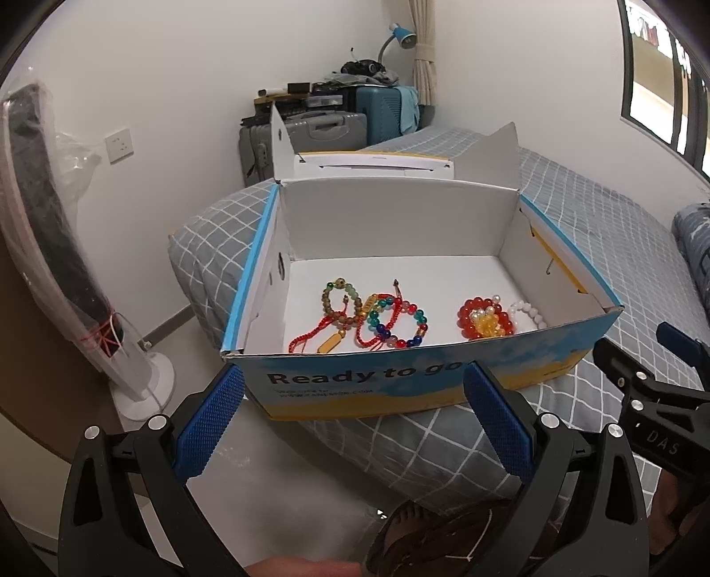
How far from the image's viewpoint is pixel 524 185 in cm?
76.4

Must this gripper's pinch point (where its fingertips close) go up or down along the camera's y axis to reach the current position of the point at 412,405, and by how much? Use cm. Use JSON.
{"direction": "down", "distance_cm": 6.1}

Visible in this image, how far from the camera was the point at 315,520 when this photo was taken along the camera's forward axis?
547 millimetres

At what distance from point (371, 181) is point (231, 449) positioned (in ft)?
2.724

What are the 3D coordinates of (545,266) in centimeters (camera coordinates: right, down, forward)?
(24.7, -3.3, 28.7)

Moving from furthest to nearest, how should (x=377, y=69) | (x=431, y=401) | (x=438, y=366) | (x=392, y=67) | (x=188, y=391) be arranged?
(x=392, y=67), (x=377, y=69), (x=188, y=391), (x=431, y=401), (x=438, y=366)

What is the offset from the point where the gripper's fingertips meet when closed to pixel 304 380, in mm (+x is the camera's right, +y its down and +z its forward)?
(-30, 19, 29)

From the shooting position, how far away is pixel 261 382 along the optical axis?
16.0cm

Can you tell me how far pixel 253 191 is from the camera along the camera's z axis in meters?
0.552

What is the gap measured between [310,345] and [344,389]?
0.369ft

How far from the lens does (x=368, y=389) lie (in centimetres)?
17.7

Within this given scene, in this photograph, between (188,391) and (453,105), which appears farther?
(453,105)

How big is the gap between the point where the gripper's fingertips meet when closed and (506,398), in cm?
7.4

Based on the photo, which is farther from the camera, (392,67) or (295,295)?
(392,67)

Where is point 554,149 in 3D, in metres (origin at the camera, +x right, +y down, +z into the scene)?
(0.941, -0.670, 0.891)

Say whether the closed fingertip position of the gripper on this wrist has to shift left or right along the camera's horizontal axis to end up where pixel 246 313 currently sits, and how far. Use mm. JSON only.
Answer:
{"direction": "left", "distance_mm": 71}

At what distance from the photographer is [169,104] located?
56.7 cm

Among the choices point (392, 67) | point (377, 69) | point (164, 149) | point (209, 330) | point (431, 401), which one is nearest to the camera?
point (431, 401)

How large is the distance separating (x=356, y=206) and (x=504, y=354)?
24.5 centimetres

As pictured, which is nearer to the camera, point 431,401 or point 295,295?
point 431,401

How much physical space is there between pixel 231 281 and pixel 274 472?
24.09 inches

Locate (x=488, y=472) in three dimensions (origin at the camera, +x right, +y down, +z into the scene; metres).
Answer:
(0.127, 0.169, 0.193)

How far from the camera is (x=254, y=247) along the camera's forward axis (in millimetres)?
206

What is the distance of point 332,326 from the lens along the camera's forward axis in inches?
11.66

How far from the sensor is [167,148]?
651 mm

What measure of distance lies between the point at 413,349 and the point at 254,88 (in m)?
1.071

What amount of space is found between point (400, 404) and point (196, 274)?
39.0cm
